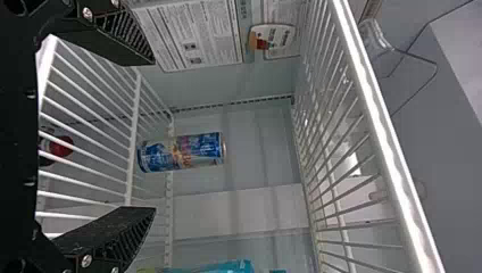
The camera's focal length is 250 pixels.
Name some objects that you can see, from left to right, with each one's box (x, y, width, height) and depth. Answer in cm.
- red round object: [49, 135, 25, 23], 42.4 cm
- blue drink can: [136, 132, 89, 41], 37.2 cm

